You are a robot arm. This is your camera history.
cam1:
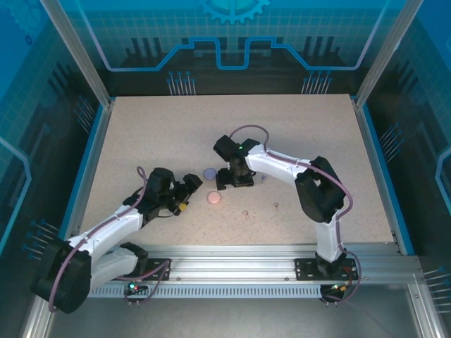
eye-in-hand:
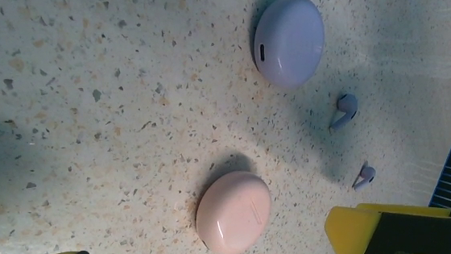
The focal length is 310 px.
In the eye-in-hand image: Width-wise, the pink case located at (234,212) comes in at 2 in.
